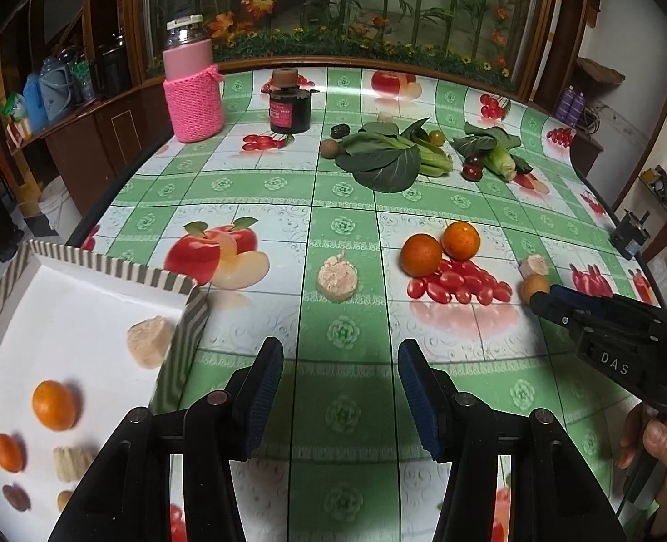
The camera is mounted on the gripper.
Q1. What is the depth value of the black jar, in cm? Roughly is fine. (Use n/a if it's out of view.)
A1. I'd say 31 cm.

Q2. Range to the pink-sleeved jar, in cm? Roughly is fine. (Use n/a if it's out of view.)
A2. I'd say 27 cm.

